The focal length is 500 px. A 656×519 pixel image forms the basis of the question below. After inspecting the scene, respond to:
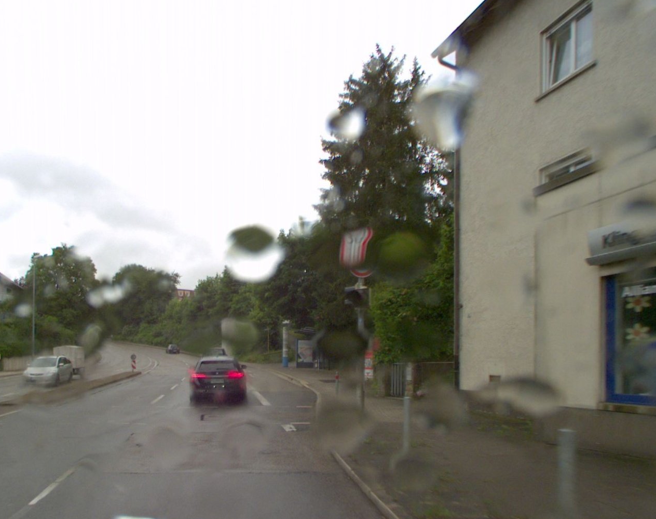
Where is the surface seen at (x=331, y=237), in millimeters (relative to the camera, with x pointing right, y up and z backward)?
(-43, 420, -11210)

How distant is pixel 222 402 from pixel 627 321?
10.4m

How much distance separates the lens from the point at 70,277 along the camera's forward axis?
55.0 meters

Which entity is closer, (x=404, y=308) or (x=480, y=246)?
(x=480, y=246)

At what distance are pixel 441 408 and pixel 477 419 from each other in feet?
7.34

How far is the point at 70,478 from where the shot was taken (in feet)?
18.3

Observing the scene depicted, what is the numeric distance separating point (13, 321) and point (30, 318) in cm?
192

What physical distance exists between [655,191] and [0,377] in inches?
1477

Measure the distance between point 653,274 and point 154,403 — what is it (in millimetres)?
12950

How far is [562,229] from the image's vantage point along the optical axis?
28.5 ft

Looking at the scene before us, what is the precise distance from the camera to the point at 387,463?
21.5 ft

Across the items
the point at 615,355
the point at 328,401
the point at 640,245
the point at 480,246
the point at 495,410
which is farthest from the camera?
the point at 328,401

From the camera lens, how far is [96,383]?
23290 mm

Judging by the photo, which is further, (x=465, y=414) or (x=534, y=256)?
(x=465, y=414)

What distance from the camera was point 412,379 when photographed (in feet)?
51.0

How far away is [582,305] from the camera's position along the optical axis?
8.15 meters

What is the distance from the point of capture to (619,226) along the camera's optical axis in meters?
7.64

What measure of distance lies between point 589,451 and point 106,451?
704cm

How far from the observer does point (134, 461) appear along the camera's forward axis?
6737mm

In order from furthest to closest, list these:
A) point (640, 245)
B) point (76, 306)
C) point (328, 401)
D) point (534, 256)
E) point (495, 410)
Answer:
point (76, 306) > point (328, 401) > point (495, 410) > point (534, 256) > point (640, 245)

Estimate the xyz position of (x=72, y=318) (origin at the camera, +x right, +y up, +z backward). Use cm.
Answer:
(-2967, -622, -5371)

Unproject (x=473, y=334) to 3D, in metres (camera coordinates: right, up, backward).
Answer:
(3.37, -1.89, -13.39)

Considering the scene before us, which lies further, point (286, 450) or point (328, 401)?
point (328, 401)
